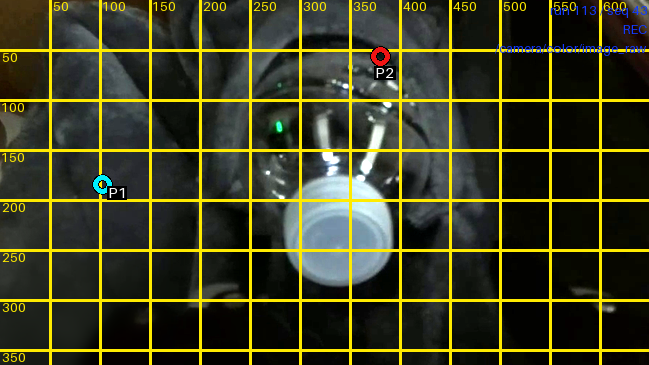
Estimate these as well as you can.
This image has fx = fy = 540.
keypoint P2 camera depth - 6.8 inches
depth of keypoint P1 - 7.4 inches
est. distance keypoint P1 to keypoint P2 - 4.2 inches
